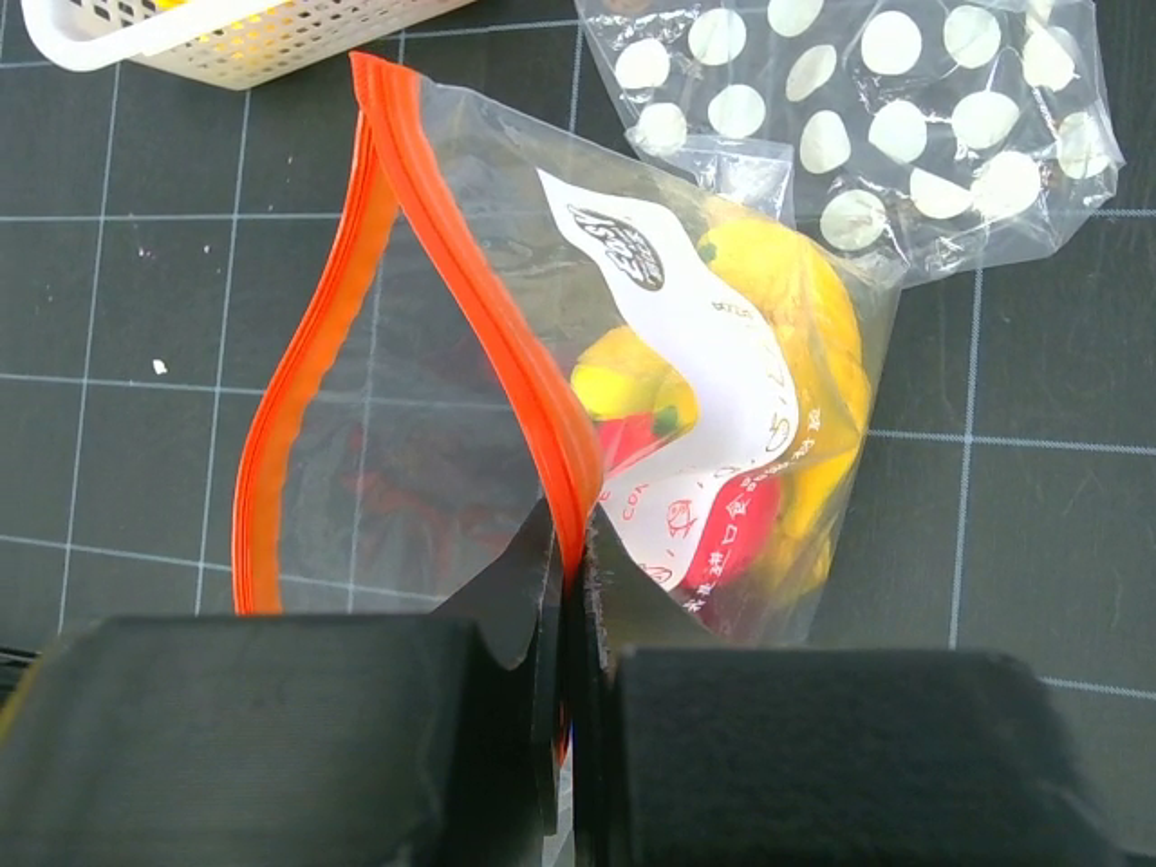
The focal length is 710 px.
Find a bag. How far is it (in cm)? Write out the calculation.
Location: (945, 125)
Edge pixels: (631, 142), (1115, 142)
Size in the image = 1115 - 631 = 484 px
Physical size ~ 22.2 cm
Distance from the camera = focal length * physical size / size in the image = 710 * 22.2 / 484 = 32.6 cm
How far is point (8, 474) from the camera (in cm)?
47.1
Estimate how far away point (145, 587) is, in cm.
44.0
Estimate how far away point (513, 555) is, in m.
0.11
